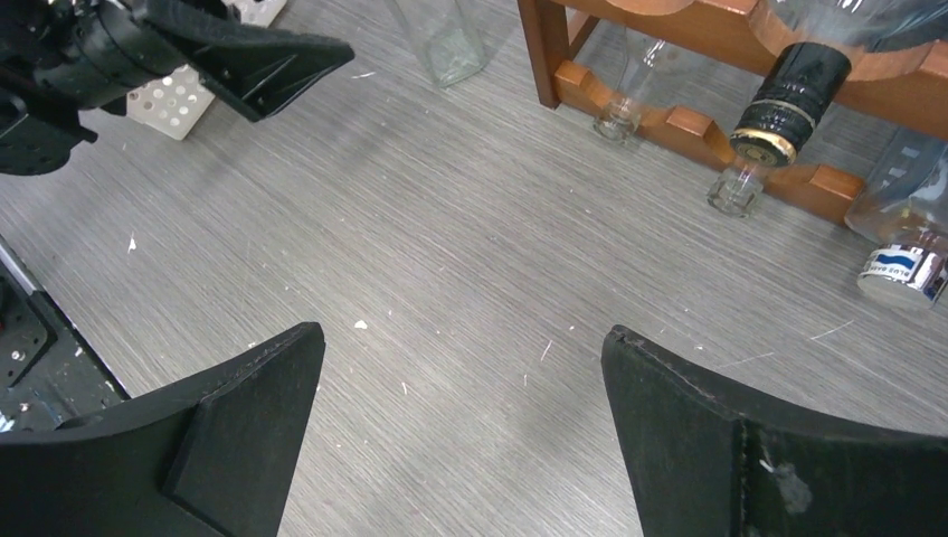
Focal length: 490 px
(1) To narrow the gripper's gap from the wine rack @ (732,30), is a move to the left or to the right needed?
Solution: right
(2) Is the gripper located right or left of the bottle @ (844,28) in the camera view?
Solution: left
